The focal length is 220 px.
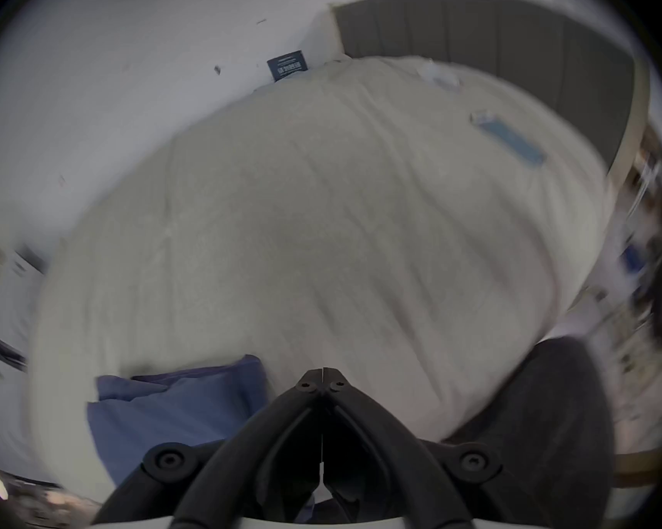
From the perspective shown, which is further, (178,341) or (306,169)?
(306,169)

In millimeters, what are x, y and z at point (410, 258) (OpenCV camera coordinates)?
(71, -5, 188)

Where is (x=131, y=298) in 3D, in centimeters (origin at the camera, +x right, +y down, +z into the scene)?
(-24.8, 4.0, 19.6)

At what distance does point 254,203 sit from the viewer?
24.6cm

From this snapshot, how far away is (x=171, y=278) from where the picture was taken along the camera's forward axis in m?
0.20

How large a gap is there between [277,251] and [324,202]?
0.07 m

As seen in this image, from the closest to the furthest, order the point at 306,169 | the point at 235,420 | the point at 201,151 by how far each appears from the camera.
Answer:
the point at 235,420 → the point at 306,169 → the point at 201,151

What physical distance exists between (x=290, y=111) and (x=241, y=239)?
1.117 feet

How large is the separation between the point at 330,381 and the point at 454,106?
20.56 inches

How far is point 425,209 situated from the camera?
0.696 ft

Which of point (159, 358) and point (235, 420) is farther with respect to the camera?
point (159, 358)

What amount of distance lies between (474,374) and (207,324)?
23.5 centimetres

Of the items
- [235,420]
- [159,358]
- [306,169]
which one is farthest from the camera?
[306,169]

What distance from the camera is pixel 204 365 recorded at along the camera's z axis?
158 mm

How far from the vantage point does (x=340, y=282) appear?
0.18 meters

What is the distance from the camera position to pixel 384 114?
0.33m

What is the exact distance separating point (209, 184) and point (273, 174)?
0.11 m

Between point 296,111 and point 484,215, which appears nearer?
point 484,215

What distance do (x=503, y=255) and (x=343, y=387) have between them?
0.662 ft

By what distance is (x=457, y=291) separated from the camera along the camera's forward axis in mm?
169

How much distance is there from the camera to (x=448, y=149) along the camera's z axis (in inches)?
10.29

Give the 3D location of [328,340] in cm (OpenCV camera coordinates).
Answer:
(-0.1, 5.9, 16.3)

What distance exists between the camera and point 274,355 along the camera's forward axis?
0.16 m
